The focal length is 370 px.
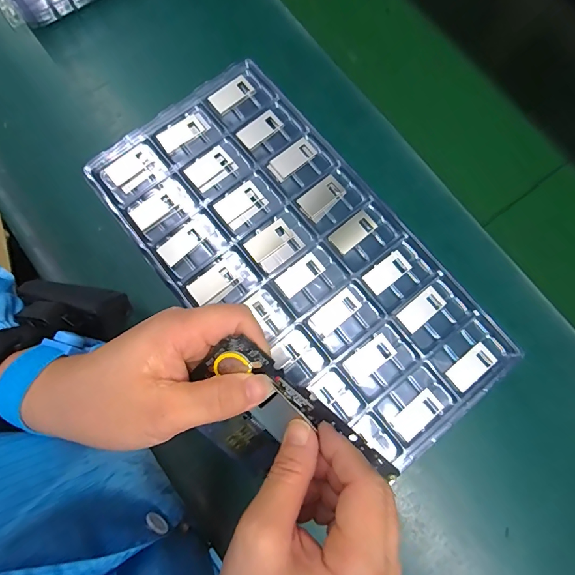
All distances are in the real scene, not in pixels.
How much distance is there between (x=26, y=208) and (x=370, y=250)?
32.6cm

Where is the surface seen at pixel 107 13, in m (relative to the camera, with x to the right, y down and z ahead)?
(-0.195, -0.298, 0.403)

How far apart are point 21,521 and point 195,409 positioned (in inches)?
4.25

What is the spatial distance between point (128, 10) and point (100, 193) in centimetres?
22.1

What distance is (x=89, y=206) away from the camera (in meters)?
0.342

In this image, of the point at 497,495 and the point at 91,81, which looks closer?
the point at 497,495

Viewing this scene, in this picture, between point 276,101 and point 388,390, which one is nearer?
point 388,390

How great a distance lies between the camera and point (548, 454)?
0.319 meters

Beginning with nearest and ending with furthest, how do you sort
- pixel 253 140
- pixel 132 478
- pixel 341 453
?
pixel 341 453, pixel 132 478, pixel 253 140

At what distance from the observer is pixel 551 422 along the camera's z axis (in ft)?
1.061

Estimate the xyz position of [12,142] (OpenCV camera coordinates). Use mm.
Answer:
(-266, -140, 358)

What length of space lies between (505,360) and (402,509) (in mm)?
153

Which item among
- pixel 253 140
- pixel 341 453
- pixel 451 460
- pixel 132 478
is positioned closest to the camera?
pixel 341 453

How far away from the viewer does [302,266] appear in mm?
341

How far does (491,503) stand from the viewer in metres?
0.308

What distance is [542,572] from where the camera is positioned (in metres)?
0.296

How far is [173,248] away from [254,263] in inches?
2.98

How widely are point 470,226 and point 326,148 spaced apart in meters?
0.160

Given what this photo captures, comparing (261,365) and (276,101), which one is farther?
(276,101)

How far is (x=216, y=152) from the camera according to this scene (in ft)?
1.190

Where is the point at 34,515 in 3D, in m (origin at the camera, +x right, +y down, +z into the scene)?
(-0.133, 0.120, 0.195)

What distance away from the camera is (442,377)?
1.063 ft

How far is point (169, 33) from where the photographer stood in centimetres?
39.1
